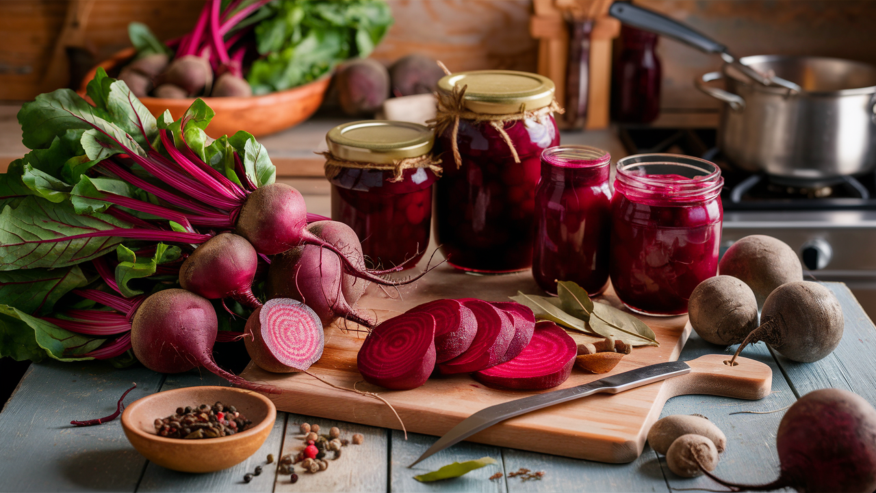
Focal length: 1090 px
the gold metal jar lid seen at (500, 90) z-depth (m) ... 0.856
camera range to the kitchen knife (m) ... 0.708
approx. length of the twine tied around jar seen at (496, 121) (m) ... 0.108
